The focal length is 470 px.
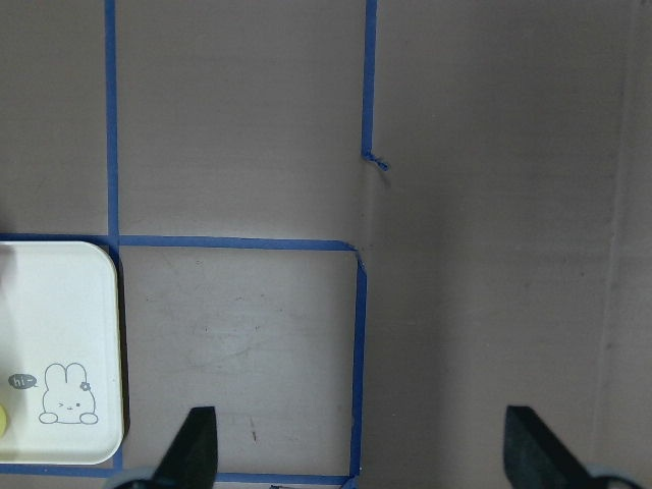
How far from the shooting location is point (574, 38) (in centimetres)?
43.4

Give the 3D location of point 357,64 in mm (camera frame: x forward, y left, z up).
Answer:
(438, -26, 169)

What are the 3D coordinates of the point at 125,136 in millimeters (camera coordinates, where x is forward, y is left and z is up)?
(447, 192, 105)

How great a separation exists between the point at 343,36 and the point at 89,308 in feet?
1.170

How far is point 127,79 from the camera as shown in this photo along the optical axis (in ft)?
1.448

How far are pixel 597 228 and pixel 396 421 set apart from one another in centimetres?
27.0

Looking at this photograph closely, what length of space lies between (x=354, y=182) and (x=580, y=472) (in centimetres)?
35.8

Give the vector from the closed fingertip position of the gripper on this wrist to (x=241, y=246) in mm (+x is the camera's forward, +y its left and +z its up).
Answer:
(296, 96, 58)

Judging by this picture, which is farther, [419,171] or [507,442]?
[419,171]

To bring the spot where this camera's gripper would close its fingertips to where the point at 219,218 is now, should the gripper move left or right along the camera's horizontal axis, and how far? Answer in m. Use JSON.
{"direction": "left", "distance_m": 0.117}

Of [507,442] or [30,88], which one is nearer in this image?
[507,442]

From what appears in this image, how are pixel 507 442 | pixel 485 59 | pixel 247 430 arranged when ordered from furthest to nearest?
pixel 247 430
pixel 485 59
pixel 507 442

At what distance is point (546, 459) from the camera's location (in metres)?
0.118

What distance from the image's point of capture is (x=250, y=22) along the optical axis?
0.435 meters

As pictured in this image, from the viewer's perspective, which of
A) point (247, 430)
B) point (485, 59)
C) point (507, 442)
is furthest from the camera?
point (247, 430)

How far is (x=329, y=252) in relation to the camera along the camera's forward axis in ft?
1.497

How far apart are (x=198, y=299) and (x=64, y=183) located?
0.168m

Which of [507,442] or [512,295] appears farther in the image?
[512,295]

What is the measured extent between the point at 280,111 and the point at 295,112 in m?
0.014

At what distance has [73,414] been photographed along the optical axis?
1.555 ft

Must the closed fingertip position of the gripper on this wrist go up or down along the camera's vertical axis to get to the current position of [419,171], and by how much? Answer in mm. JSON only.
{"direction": "up", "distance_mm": 128}

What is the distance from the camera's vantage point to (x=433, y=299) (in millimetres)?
460

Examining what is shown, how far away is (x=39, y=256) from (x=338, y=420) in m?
0.335

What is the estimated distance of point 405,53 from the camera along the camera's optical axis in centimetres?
43.6

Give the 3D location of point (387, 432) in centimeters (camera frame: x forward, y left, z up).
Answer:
(47.4, -5.9, -18.7)

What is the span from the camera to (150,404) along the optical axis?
47.4 cm

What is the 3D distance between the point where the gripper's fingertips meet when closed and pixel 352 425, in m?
0.337
